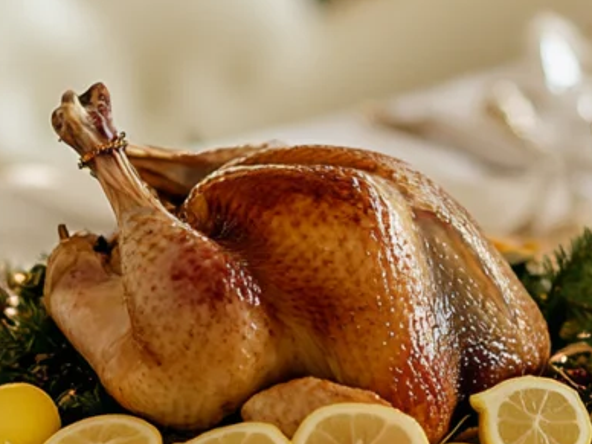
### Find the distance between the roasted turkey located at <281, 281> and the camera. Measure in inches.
47.4 in.

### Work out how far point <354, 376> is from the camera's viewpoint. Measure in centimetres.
120.1 cm.

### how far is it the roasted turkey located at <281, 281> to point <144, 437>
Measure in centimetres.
8.3 cm.

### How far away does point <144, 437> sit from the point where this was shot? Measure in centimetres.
118.6 cm.

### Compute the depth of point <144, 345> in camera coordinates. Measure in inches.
47.2 in.

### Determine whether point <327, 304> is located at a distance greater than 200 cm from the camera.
No.

